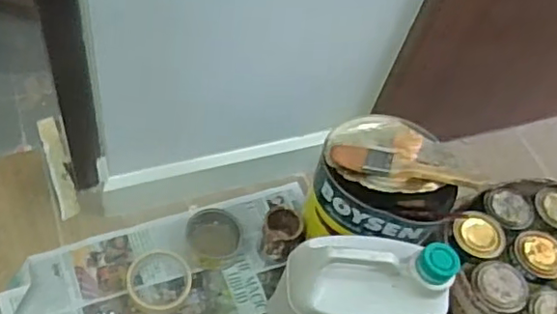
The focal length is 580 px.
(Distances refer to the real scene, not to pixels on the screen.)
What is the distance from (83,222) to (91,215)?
1.5cm

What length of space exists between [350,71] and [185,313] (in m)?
0.398

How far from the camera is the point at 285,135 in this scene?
0.864m

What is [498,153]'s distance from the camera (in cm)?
106.3

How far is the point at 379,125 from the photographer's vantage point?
793 millimetres

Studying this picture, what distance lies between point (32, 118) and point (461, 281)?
0.708m

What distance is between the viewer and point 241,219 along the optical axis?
2.935ft

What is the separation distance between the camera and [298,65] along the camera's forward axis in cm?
81.7

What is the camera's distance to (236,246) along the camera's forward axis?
0.833 meters

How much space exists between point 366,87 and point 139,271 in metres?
0.409

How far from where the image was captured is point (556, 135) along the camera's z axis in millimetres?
1122

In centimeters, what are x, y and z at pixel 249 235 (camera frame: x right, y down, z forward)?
(-4.7, 11.9, 87.5)

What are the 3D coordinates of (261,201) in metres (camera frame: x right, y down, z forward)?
(-0.031, 0.072, 0.923)

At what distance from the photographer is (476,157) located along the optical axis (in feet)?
3.493

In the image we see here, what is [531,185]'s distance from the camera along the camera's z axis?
90.5 centimetres

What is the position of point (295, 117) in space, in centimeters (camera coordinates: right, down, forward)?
(2.0, -5.5, 84.8)
